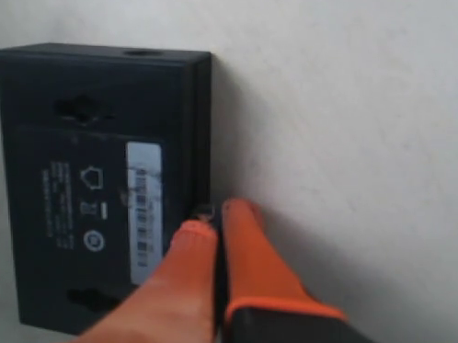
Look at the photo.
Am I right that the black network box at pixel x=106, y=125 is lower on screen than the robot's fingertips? no
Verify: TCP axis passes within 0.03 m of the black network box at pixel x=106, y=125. no
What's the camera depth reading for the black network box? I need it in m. 0.11
